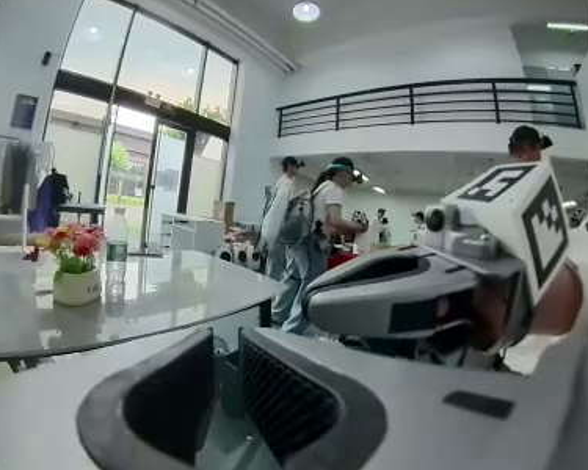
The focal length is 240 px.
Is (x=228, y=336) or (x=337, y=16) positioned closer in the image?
(x=228, y=336)

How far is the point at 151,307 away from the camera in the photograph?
509 millimetres

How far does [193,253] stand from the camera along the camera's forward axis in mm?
1156

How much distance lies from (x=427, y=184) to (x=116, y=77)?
263.08 inches

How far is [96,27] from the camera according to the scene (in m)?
2.00

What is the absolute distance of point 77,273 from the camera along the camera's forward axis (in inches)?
15.51

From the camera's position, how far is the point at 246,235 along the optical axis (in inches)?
172.32

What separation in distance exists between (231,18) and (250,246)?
4408 millimetres

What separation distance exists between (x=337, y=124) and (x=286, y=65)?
2142 mm

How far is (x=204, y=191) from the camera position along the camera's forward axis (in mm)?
4468

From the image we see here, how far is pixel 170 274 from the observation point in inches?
30.36

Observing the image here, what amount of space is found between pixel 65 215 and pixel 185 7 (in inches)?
169.46

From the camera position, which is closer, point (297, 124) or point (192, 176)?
point (192, 176)

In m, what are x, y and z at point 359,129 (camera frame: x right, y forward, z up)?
(1.355, 4.460, 2.008)

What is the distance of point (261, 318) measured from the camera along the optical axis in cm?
88.0

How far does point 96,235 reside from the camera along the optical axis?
0.43m

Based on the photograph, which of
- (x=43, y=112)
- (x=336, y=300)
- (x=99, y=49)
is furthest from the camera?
(x=99, y=49)

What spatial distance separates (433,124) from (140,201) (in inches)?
204.76

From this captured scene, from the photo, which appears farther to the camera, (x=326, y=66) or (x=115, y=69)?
(x=326, y=66)

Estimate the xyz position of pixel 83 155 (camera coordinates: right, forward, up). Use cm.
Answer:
(-306.4, 247.4, 116.4)

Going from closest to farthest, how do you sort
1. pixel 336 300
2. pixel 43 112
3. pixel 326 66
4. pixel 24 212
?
pixel 336 300 < pixel 24 212 < pixel 43 112 < pixel 326 66

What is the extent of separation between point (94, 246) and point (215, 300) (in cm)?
36.9

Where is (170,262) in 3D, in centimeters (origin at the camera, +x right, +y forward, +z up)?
(-51.8, 91.3, -12.8)
